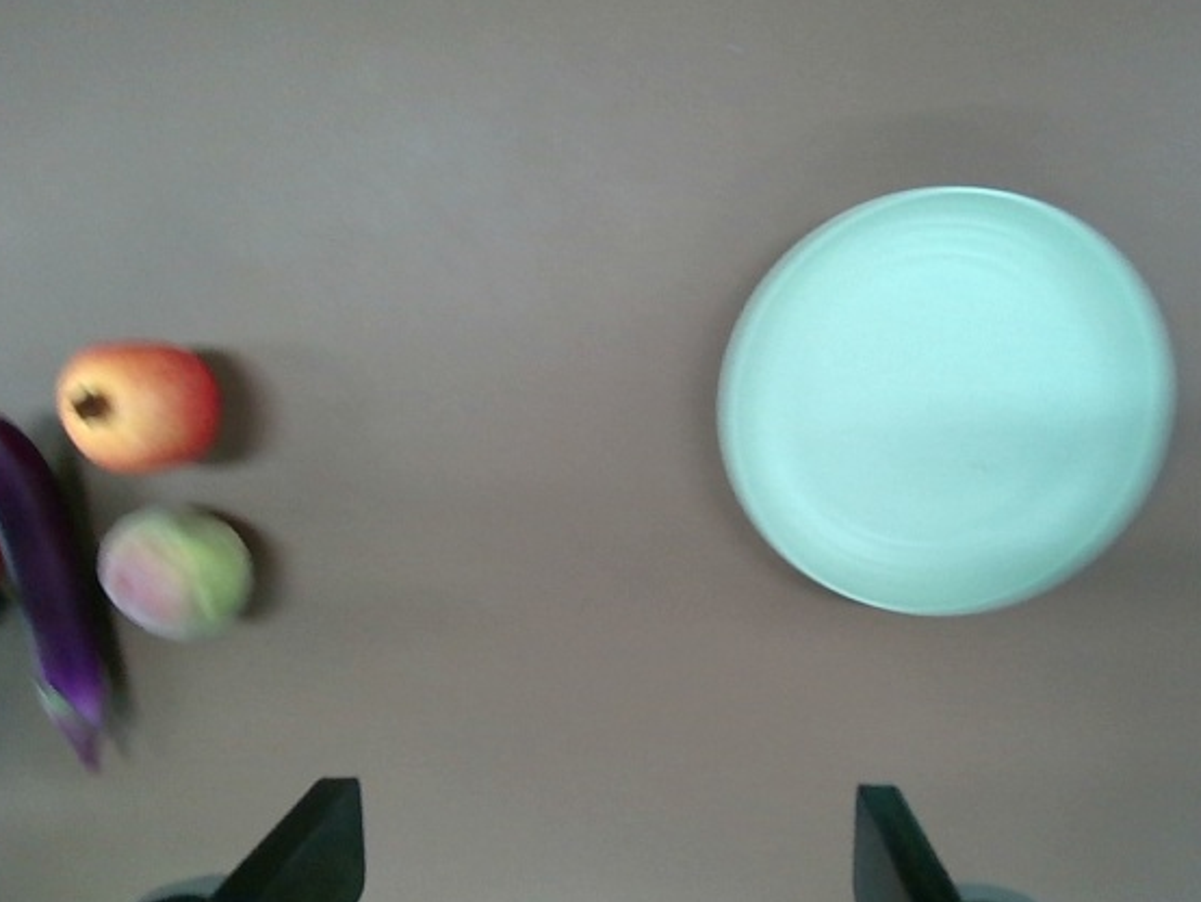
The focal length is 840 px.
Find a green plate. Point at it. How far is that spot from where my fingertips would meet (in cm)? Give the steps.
Where the fingertips would meet: pixel (615, 803), depth ≈ 16.4 cm
Green plate: pixel (948, 391), depth ≈ 45.0 cm
Ahead = object depth - fingertip depth = 45.0 - 16.4 = 28.6 cm
Right of the fingertips ≈ 16.0 cm
Down from the fingertips ≈ -11.7 cm
Distance = √(ahead² + right² + down²) = √(28.6² + 16.0² + (-11.7)²) = 34.8 cm
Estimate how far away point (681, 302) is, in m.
0.464
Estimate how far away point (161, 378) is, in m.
0.453
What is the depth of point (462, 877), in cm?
57.5
